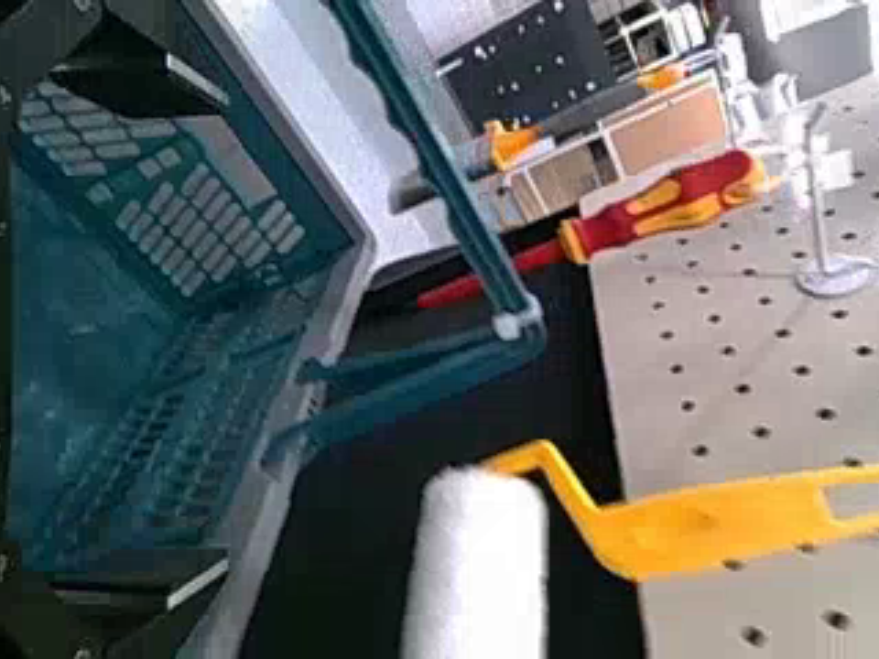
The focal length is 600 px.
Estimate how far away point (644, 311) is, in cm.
37.7
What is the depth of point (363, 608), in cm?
32.3
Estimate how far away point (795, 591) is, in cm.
22.2
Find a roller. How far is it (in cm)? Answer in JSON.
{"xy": [473, 619], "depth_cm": 16.8}
